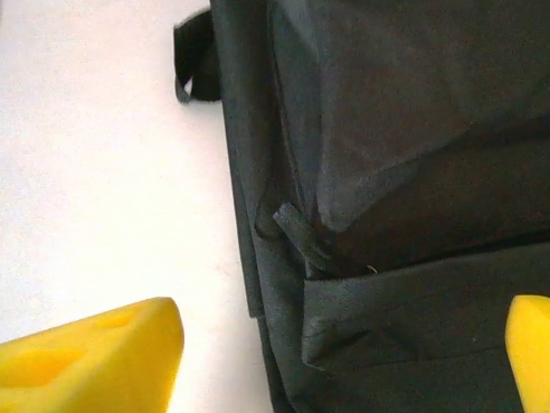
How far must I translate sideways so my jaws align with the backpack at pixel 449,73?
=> Right: 46 millimetres.
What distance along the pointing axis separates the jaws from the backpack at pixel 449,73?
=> 121 millimetres.
